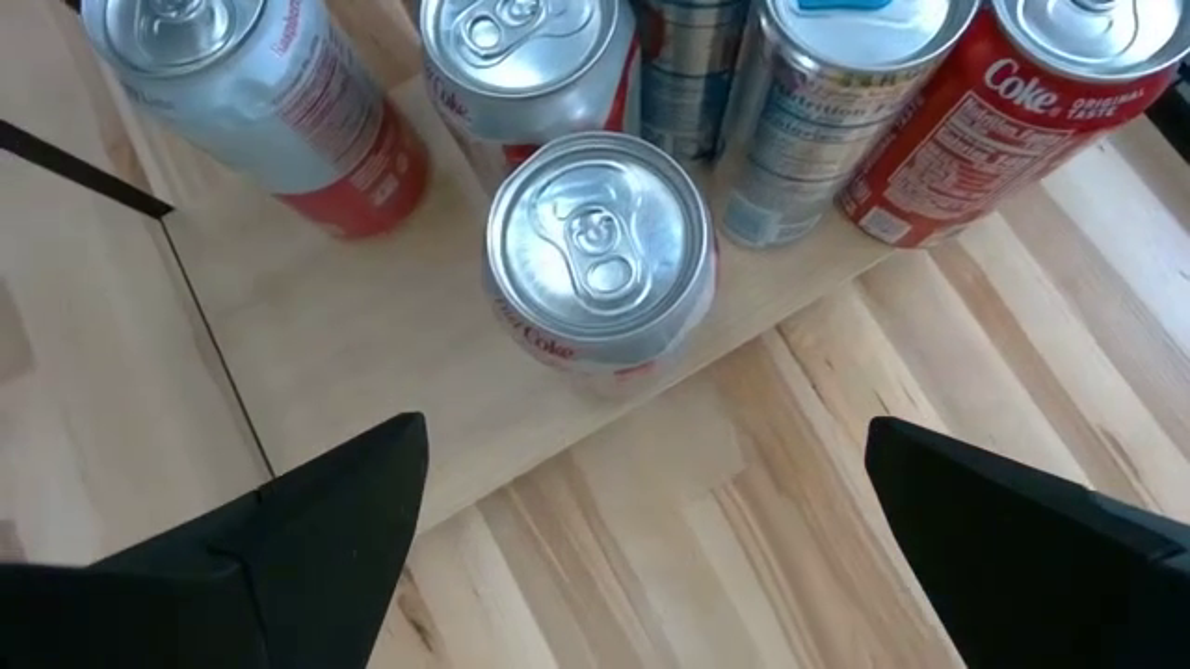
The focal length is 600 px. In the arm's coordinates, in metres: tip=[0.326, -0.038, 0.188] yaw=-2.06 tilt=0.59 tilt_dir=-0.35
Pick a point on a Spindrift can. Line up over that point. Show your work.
Spindrift can: at (841, 56)
Going straight down, the gripper lands at: (666, 457)
Gap right in the picture ≈ 0.044 m
Gap up in the picture ≈ 0.090 m
Picture right, in the arm's axes = (cos(yaw), sin(yaw)) = (cos(-2.06), sin(-2.06)) = (-0.470, -0.883)
Picture up, in the arm's axes = (-sin(yaw), cos(yaw)) = (0.883, -0.470)
Move = gap right * picture right + gap up * picture up = 0.044 * (-0.470, -0.883) + 0.090 * (0.883, -0.470) = (0.059, -0.081) m
New position = tip + move = (0.326, -0.038) + (0.059, -0.081) = (0.385, -0.119) m
Length of the move = sqrt(0.059^2 + (-0.081)^2) = 0.100 m
Lined up to begin with (within 0.02 m)? 0.100 >= 0.02, so no
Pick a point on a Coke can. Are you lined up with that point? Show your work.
Coke can: at (601, 235)
Going straight down, the gripper lands at: (666, 457)
Gap right in the picture ≈ -0.015 m
Gap up in the picture ≈ 0.051 m
Picture right, in the arm's axes = (cos(yaw), sin(yaw)) = (cos(-2.06), sin(-2.06)) = (-0.470, -0.883)
Picture up, in the arm's axes = (-sin(yaw), cos(yaw)) = (0.883, -0.470)
Move = gap right * picture right + gap up * picture up = -0.015 * (-0.470, -0.883) + 0.051 * (0.883, -0.470) = (0.052, -0.011) m
New position = tip + move = (0.326, -0.038) + (0.052, -0.011) = (0.378, -0.049) m
Length of the move = sqrt(0.052^2 + (-0.011)^2) = 0.053 m
Lined up (within 0.02 m)? 0.053 >= 0.02, so no
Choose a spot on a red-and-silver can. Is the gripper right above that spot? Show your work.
Red-and-silver can: at (1055, 71)
Going straight down, the gripper lands at: (666, 457)
Gap right in the picture ≈ 0.101 m
Gap up in the picture ≈ 0.093 m
Picture right, in the arm's axes = (cos(yaw), sin(yaw)) = (cos(-2.06), sin(-2.06)) = (-0.470, -0.883)
Picture up, in the arm's axes = (-sin(yaw), cos(yaw)) = (0.883, -0.470)
Move = gap right * picture right + gap up * picture up = 0.101 * (-0.470, -0.883) + 0.093 * (0.883, -0.470) = (0.035, -0.133) m
New position = tip + move = (0.326, -0.038) + (0.035, -0.133) = (0.361, -0.171) m
Length of the move = sqrt(0.035^2 + (-0.133)^2) = 0.138 m
Lined up (within 0.02 m)? 0.138 >= 0.02, so no
